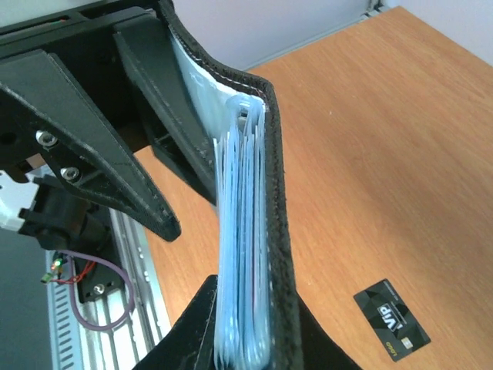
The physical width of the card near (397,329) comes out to 2.1 inches.
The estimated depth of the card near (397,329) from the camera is 14.7 inches.
